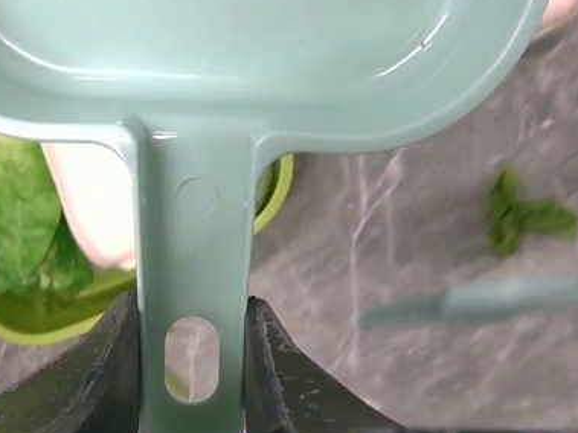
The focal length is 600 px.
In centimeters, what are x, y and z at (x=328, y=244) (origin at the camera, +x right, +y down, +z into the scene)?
(3.1, 2.4, 50.0)

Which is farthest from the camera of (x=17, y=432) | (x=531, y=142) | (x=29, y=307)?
(x=531, y=142)

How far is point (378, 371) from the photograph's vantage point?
48.8 centimetres

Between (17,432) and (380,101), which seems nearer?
(17,432)

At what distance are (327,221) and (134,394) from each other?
1.284ft

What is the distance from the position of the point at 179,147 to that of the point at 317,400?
6.4 cm

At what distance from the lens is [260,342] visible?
0.110 meters

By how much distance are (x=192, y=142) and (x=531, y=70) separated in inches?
17.51

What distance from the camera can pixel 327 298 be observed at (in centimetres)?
49.6

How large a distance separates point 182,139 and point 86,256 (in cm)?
29.6

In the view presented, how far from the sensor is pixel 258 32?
140 millimetres

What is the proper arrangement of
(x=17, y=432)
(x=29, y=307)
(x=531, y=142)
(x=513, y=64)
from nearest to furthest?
(x=17, y=432), (x=513, y=64), (x=29, y=307), (x=531, y=142)

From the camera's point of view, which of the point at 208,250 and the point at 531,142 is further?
the point at 531,142

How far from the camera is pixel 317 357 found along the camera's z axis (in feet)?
1.613

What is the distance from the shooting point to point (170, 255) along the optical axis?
0.427 feet

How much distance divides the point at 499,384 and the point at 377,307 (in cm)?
11.1

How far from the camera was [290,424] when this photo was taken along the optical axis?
74 mm

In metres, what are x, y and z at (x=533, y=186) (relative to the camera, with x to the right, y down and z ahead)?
(0.191, -0.023, 0.494)

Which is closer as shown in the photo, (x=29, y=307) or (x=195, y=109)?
(x=195, y=109)

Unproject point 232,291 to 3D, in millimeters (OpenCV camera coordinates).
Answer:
(-13, 17, 134)

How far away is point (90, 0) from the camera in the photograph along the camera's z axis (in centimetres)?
13.3

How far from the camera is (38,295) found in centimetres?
46.3
